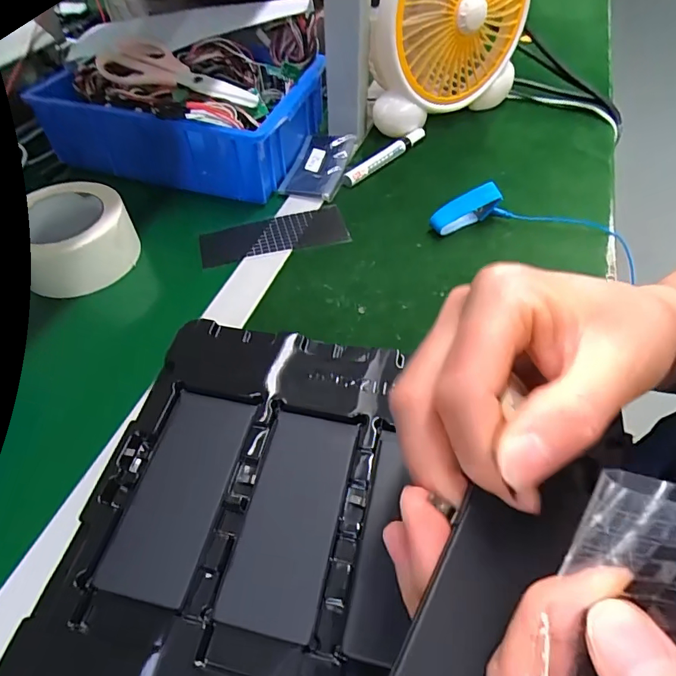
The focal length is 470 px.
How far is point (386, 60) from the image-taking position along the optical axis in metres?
0.515

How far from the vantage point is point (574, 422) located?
0.134m

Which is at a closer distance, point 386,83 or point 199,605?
point 199,605

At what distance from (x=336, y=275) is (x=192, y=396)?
0.648 feet

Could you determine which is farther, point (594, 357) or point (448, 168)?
point (448, 168)

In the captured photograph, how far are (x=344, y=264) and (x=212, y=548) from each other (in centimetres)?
28.4

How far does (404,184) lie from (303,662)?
1.511ft

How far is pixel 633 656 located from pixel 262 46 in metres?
0.618

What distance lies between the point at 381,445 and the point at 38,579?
0.719ft

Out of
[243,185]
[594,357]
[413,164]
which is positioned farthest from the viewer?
[413,164]

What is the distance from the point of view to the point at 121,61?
51.4cm

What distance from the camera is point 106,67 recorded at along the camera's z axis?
514mm

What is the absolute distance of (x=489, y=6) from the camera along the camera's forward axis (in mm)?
521

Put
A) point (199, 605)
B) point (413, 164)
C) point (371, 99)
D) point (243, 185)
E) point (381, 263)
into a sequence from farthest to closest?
point (371, 99)
point (413, 164)
point (243, 185)
point (381, 263)
point (199, 605)

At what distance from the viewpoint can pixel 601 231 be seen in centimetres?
46.8

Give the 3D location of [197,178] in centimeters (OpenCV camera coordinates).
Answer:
(-15.6, -17.6, 51.6)

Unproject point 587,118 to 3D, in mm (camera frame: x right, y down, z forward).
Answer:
(331, -291, 619)

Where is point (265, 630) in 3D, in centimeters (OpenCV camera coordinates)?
(-3.3, 13.3, 21.2)

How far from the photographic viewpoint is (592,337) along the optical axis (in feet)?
0.501

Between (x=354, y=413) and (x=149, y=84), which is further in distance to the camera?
(x=149, y=84)

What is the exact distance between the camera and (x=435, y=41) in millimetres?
533

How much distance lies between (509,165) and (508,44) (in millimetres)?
164

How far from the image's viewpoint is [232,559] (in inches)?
9.08
